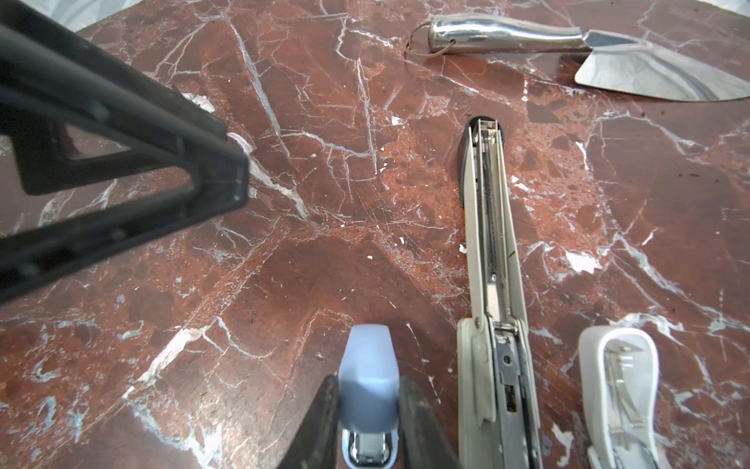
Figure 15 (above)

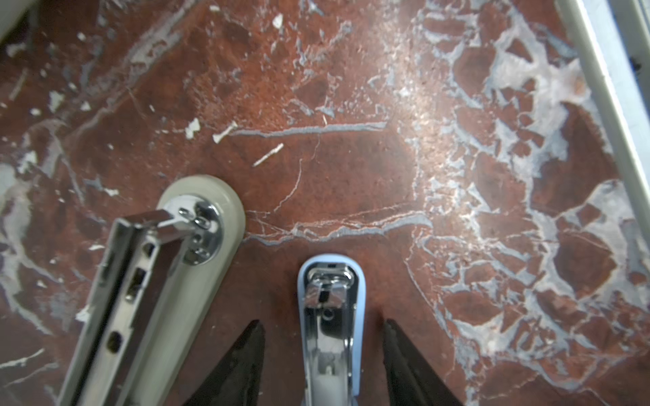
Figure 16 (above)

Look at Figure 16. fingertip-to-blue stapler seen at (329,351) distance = 8 mm
